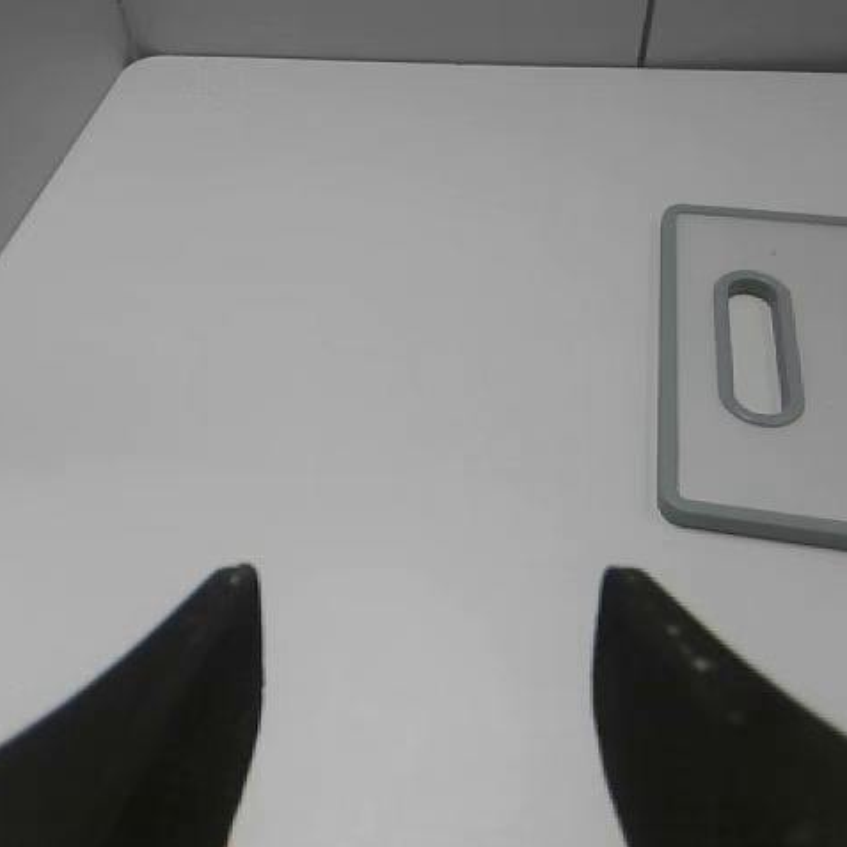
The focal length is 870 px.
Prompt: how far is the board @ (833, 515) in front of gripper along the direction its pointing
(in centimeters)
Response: 24.2

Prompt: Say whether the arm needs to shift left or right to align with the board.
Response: right

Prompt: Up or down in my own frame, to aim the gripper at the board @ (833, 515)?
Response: down

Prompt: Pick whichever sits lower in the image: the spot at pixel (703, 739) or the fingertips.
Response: the spot at pixel (703, 739)

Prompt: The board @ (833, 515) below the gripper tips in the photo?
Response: no

